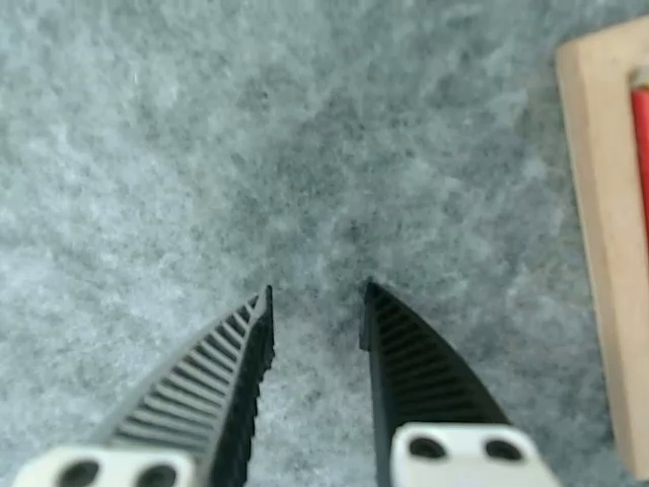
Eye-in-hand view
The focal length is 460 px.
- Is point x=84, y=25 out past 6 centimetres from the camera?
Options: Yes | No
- Yes
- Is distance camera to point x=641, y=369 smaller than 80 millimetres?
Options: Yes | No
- No
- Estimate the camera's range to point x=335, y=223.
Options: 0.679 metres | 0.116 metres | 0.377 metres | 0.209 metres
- 0.116 metres
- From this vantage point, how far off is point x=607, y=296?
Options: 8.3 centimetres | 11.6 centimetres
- 11.6 centimetres
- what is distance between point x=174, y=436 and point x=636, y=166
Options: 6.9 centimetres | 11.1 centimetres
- 11.1 centimetres
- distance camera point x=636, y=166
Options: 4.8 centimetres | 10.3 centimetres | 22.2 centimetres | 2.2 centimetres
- 10.3 centimetres
